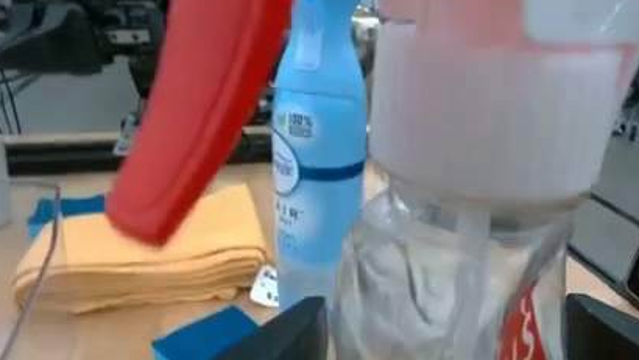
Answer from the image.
Assess if point x=254, y=176 is at a larger distance from the camera than point x=70, y=279. Return JSON. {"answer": true}
Order point x=0, y=151 and point x=218, y=225 by distance to the camera: which is closest? Return JSON. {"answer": "point x=218, y=225"}
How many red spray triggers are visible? One trigger
Roughly how far is point x=218, y=225 from point x=254, y=176 in the actual scene in centimetres? Return JSON. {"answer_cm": 21.1}
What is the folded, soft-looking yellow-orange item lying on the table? A folded cloth
Which lies at the greater depth: the red-trigger bottle at x=455, y=312 or point x=120, y=293? Return JSON. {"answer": "point x=120, y=293"}
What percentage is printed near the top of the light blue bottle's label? 100%
